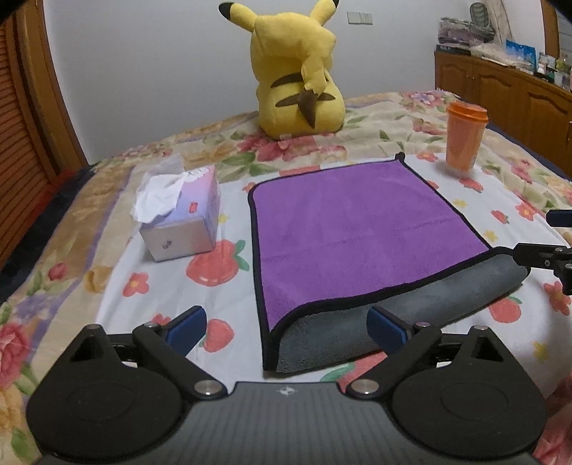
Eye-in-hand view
> Find the depth of point (450, 283). Round it.
about 24 cm
> Find an orange cup and give the pixel. Answer not visible if you can't see it.
(465, 141)
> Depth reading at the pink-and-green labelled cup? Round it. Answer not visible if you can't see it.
not visible
> Determine whether point (116, 116) or point (456, 366) is closer to the camera.
point (456, 366)
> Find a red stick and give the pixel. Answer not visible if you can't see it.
not visible
> At which pixel can you see a purple towel, and how far away, in cm? Answer not visible if you can't see it.
(356, 229), 33 cm
> Find the depth of the Pikachu plush. Round it. Answer not visible if you can't see it.
about 55 cm
